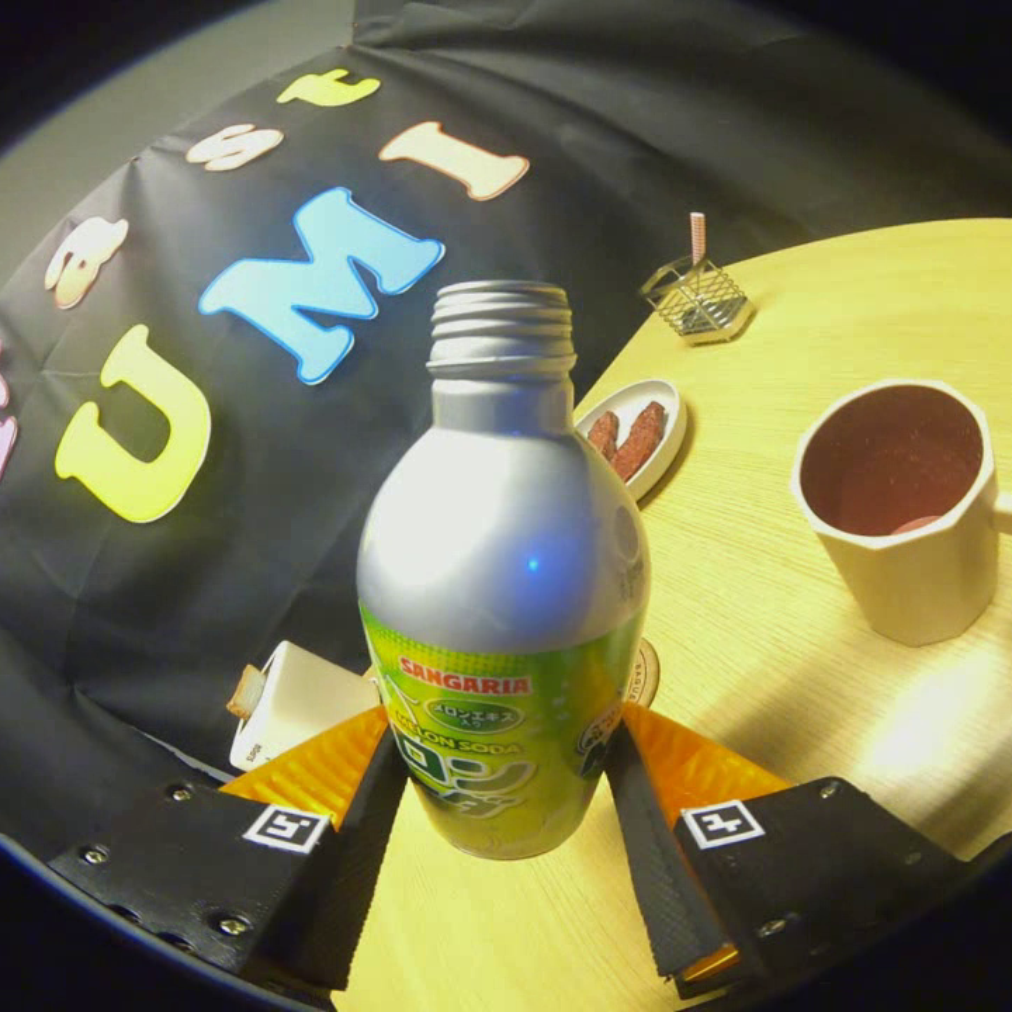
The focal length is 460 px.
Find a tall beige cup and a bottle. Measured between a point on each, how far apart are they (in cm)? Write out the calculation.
Tall beige cup: pixel (896, 487), depth ~ 16.2 cm
Bottle: pixel (502, 560), depth ~ 7.5 cm
Gap in the image plane ~ 18.9 cm
Depth gap = 16.2 - 7.5 = 8.7 cm
Distance = sqrt(gap in the image plane**2 + depth gap**2) = sqrt(18.9**2 + 8.7**2) = 20.8 cm
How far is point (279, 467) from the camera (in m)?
0.606
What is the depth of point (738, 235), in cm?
68.3
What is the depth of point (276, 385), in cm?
58.3
